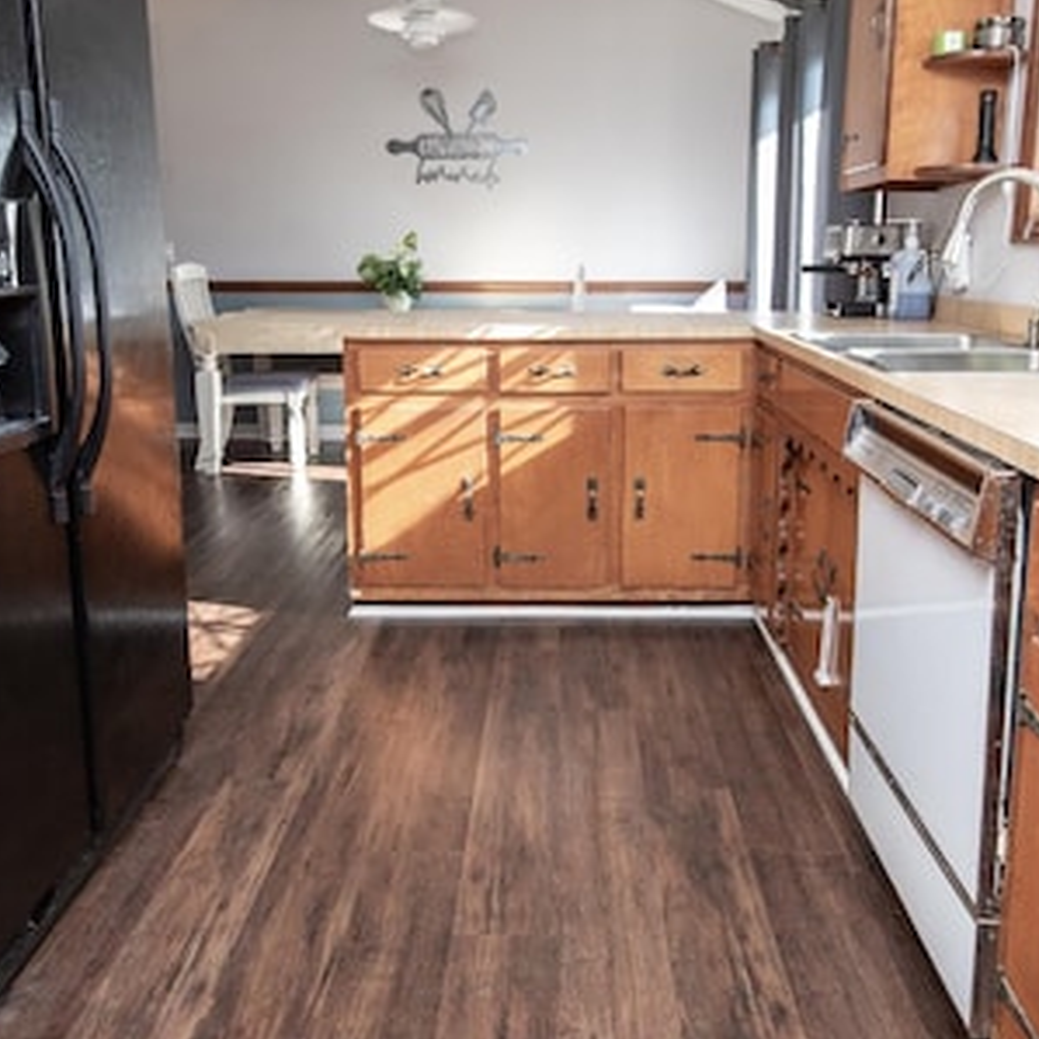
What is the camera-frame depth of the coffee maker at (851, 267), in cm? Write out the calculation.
Opposite edges: (800, 267), (891, 267)
Actual size across the line of sight ≈ 28.9 cm
Size in pixels = 891 - 800 = 91 px
Focal length ≈ 980 px
Depth = focal length · actual size / size in pixels = 980 · 28.9 / 91 = 311.2 cm
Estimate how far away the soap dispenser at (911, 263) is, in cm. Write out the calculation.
Opposite edges: (911, 219), (910, 320)
Actual size across the line of sight ≈ 31.3 cm
Size in pixels = √((911 - 910)² + (320 - 219)²) = 101 px
Depth = focal length · actual size / size in pixels = 980 · 31.3 / 101 = 303.7 cm
